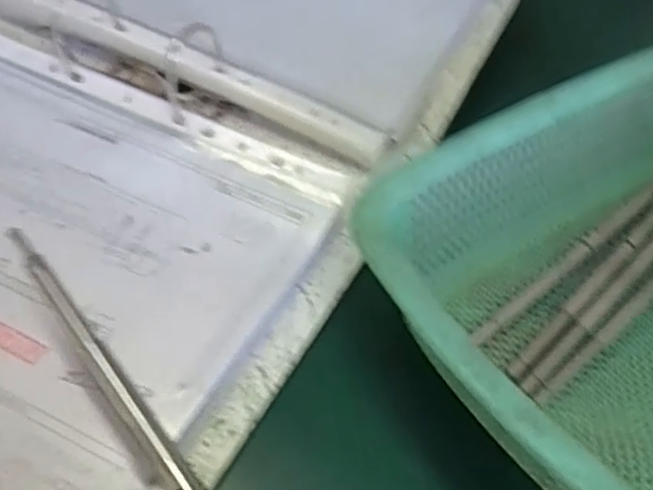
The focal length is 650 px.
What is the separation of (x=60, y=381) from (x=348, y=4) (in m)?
0.432

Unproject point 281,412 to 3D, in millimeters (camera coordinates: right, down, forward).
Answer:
(-21, 78, 304)

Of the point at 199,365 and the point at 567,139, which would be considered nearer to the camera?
the point at 199,365

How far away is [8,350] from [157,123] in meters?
0.155

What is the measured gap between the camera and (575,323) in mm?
312

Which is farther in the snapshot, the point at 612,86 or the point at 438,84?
the point at 438,84

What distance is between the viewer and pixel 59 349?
0.305 m

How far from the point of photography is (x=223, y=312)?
321 mm

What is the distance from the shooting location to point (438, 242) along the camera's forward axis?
0.335 metres

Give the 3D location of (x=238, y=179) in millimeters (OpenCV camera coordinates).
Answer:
(-50, -37, 367)

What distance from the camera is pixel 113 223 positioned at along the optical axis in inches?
13.75

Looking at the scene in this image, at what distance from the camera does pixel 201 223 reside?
1.152ft

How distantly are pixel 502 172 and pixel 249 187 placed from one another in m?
0.139

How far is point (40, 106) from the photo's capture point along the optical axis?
15.78 inches

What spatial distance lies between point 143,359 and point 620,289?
0.238 m

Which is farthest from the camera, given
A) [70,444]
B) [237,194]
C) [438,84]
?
[438,84]

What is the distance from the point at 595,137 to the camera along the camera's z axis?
0.371m

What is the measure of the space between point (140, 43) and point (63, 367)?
0.222 metres

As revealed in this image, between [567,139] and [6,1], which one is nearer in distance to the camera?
[567,139]

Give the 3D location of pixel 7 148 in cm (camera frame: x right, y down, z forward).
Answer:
(-18.2, -5.5, 38.0)

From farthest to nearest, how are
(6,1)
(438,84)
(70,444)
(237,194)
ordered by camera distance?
(6,1) > (438,84) > (237,194) > (70,444)

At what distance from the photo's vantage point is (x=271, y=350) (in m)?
0.321

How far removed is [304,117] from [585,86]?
162mm
